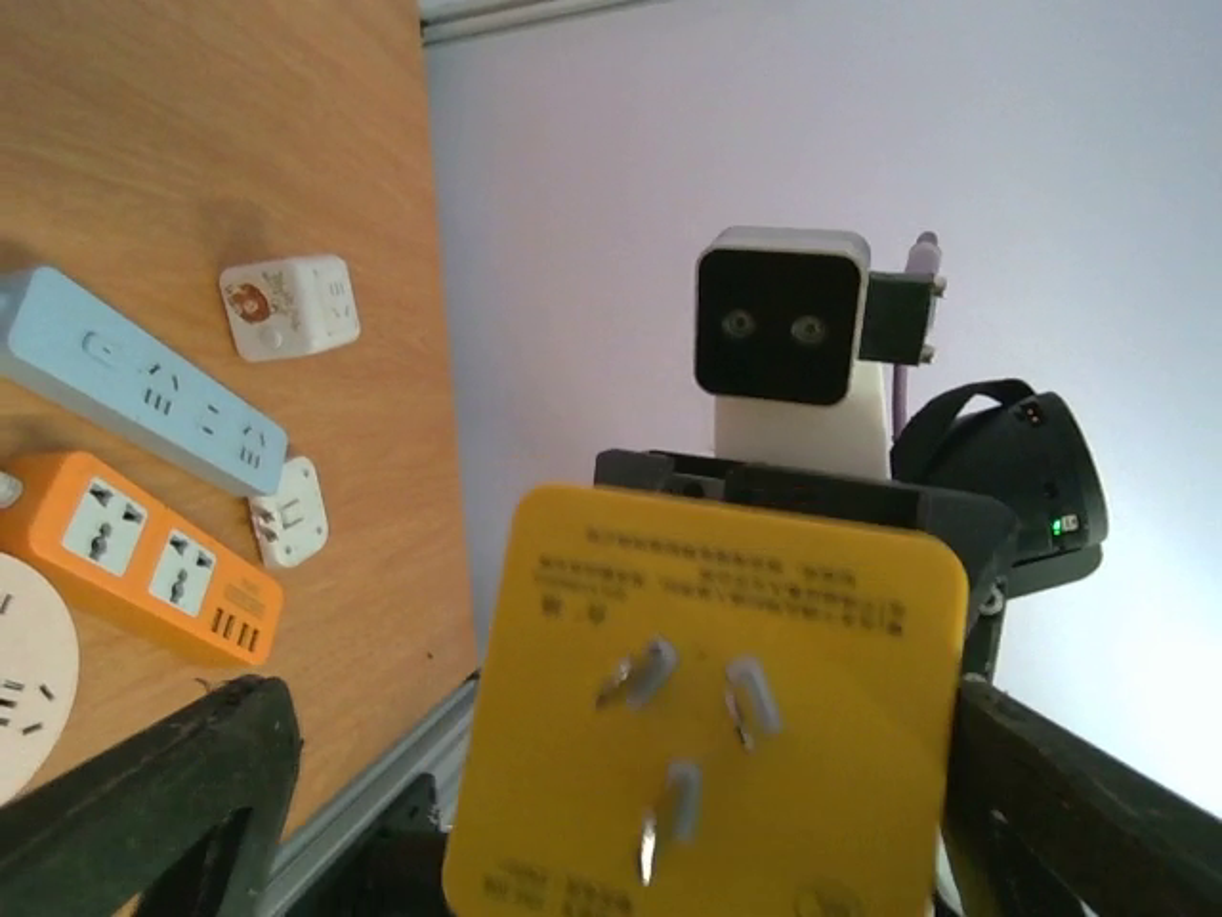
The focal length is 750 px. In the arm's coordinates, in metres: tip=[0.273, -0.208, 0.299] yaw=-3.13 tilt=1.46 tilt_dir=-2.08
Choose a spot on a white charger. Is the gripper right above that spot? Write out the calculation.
White charger: at (291, 306)
Spot straight below the gripper: (609, 717)
Gap right in the picture ≈ 0.170 m (measured parallel to the ground, though from here the point appears left of the landing spot)
Gap up in the picture ≈ 0.288 m
Picture right, in the arm's axes = (cos(yaw), sin(yaw)) = (cos(-3.13), sin(-3.13)) = (-1.000, -0.012)
Picture up, in the arm's axes = (-sin(yaw), cos(yaw)) = (0.012, -1.000)
Move = gap right * picture right + gap up * picture up = 0.170 * (-1.000, -0.012) + 0.288 * (0.012, -1.000) = (-0.167, -0.290) m
Target = tip + move = (0.273, -0.208) + (-0.167, -0.290) = (0.106, -0.498) m
Length of the move = sqrt((-0.167)^2 + (-0.290)^2) = 0.335 m
Lined up (within 0.02 m)? 0.335 >= 0.02, so no
